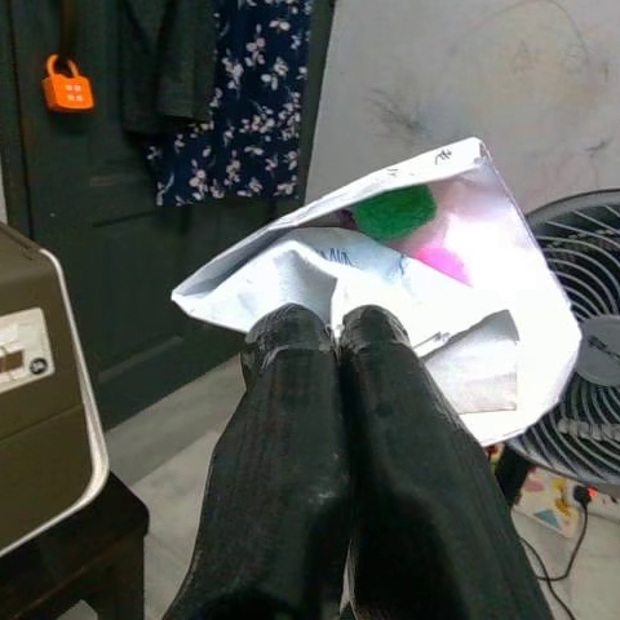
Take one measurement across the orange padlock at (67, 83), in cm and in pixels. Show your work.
Real size ≈ 6.3 cm
Opposite edges: (43, 83), (89, 83)
Apparent size = 89 − 43 = 46 px
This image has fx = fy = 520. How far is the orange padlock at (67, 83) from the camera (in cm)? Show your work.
Depth = focal length × real size ÷ apparent size = 520 × 6.3 ÷ 46 = 71.2 cm
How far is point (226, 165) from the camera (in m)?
1.047
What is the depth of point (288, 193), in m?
1.136
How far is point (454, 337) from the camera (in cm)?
13.2
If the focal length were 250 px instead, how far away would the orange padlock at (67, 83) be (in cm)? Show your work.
Depth = focal length × real size ÷ apparent size = 250 × 6.3 ÷ 46 = 34.2 cm
